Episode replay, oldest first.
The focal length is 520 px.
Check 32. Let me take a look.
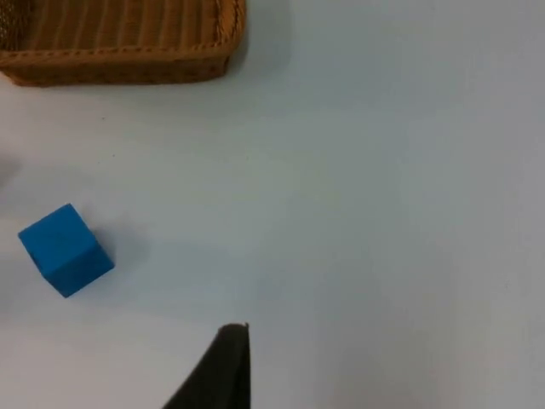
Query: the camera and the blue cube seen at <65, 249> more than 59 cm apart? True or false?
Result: false
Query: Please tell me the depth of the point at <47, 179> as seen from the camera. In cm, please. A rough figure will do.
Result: 52
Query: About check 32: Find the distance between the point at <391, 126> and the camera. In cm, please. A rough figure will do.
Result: 54
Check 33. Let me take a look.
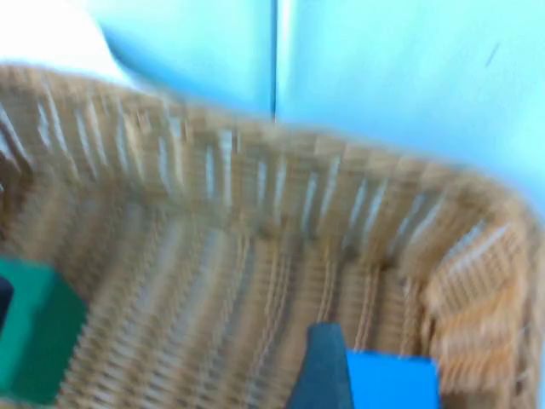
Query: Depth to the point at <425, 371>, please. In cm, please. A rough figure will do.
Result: 20
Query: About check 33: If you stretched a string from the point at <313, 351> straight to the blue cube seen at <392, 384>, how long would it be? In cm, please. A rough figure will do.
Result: 11
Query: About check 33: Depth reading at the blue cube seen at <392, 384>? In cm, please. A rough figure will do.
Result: 20
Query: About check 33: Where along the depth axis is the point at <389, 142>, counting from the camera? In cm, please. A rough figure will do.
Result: 31
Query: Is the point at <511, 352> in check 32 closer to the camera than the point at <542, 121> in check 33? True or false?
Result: false
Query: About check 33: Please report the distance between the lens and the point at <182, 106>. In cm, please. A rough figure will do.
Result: 25
